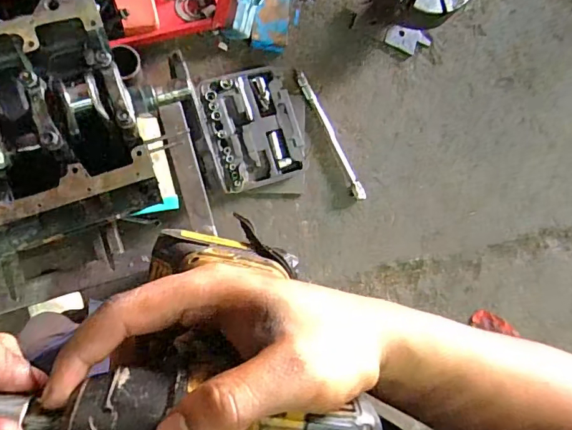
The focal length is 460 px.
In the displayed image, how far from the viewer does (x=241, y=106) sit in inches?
51.43

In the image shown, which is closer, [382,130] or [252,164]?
[252,164]

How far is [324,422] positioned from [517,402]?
0.402 ft

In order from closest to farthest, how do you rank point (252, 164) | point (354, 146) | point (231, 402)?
point (231, 402) → point (252, 164) → point (354, 146)

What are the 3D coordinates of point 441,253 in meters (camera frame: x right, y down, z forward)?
(0.495, 0.122, 1.470)

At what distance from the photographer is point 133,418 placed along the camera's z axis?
0.172 meters

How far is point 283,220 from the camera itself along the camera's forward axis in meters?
1.367

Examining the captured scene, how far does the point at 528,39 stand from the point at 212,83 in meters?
1.097

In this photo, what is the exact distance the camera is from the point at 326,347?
0.181 m

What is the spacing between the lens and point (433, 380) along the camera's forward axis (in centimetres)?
23.0

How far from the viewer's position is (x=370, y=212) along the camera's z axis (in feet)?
4.752

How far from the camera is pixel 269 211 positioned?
135.1 cm

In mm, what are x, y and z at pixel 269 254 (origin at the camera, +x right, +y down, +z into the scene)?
(-14, 31, 369)

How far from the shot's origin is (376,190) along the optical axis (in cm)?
145.1

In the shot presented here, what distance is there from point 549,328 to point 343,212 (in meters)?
0.824

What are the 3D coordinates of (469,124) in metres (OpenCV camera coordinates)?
(0.611, -0.301, 1.544)

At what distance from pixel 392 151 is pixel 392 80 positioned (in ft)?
0.770

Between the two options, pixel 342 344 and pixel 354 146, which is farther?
pixel 354 146

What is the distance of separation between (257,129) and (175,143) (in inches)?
14.57

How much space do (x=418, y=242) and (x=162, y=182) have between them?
851mm

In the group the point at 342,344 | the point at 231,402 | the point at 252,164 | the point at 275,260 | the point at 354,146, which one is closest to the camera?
the point at 231,402

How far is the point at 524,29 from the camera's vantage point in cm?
159.3
